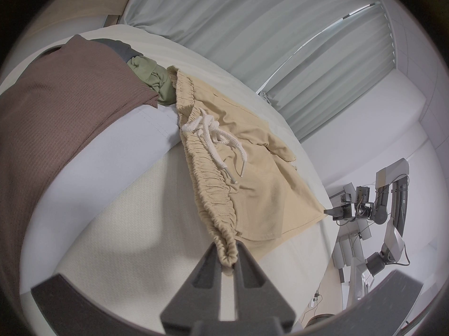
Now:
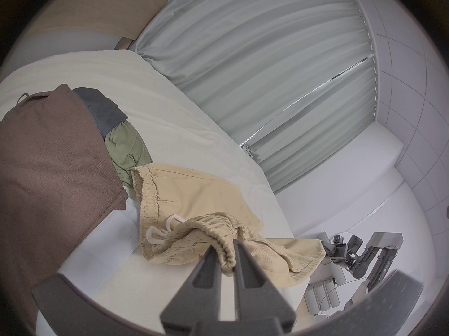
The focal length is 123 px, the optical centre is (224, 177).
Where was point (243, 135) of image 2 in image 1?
[258, 80]
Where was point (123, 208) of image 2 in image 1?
[155, 106]
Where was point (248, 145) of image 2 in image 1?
[265, 92]
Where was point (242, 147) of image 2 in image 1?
[259, 94]
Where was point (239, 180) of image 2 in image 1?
[264, 118]
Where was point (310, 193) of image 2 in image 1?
[335, 141]
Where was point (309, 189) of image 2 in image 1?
[334, 137]
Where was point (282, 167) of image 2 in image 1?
[304, 113]
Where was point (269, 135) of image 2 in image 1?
[286, 78]
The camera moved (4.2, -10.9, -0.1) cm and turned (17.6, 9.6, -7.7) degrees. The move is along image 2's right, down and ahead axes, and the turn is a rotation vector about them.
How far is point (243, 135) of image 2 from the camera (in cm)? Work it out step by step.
Match in image 1: (258, 80)
Lens distortion: too large to triangulate
Estimated depth ≈ 132.4 cm
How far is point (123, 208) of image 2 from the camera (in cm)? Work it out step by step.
Match in image 1: (155, 106)
Lens distortion: too large to triangulate
Estimated depth ≈ 14.3 cm
